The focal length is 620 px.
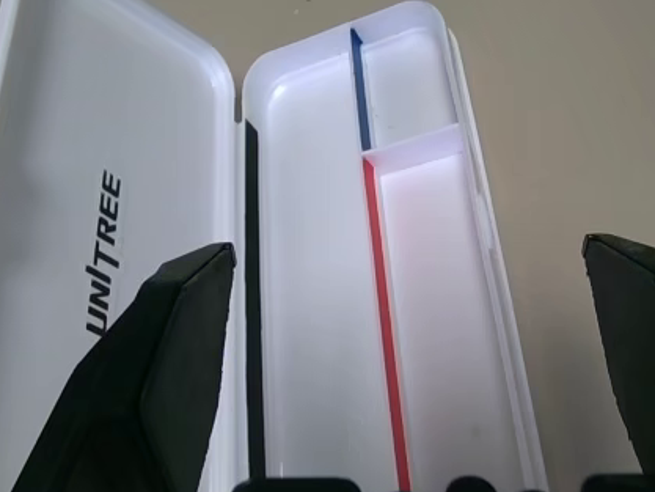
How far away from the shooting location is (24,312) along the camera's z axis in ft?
0.542

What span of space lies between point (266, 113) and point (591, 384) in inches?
6.34

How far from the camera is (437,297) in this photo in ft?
0.644

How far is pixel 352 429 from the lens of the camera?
0.621 feet

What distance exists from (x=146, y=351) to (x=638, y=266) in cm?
7.6

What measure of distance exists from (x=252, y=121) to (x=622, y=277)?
180mm

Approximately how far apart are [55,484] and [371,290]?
0.459 ft

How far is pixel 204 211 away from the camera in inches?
8.93

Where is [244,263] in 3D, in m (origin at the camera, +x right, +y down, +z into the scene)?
(-0.029, 0.006, 0.221)

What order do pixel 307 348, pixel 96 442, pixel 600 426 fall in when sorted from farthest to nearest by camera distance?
pixel 307 348 → pixel 600 426 → pixel 96 442

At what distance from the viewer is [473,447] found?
0.174 meters

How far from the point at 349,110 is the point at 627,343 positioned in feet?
0.538

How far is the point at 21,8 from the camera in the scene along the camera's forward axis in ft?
0.622

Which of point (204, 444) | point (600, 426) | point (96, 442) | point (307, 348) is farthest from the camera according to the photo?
point (307, 348)

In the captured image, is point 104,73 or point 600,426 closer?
point 600,426

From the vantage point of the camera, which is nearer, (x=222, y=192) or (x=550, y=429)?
(x=550, y=429)

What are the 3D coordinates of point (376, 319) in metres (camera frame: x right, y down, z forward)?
(0.016, 0.024, 0.201)

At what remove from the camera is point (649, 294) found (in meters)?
0.091

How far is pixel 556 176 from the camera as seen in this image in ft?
0.657

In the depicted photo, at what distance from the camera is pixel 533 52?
0.223 m

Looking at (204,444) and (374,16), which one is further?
(374,16)

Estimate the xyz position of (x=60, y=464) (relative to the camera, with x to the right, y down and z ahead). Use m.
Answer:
(-0.032, 0.026, 0.076)

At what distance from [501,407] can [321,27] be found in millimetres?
180
